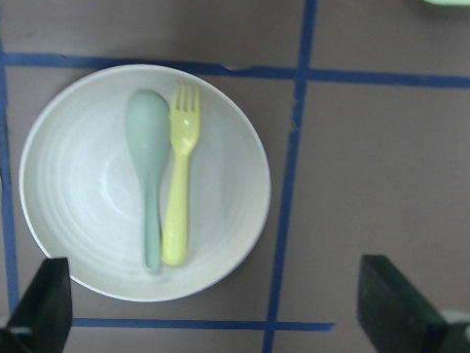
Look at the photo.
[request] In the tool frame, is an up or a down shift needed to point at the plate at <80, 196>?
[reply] You'd move down.
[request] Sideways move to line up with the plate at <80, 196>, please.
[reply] Approximately 9.9 cm left.
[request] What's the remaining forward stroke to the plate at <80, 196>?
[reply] About 23.7 cm along the axis.
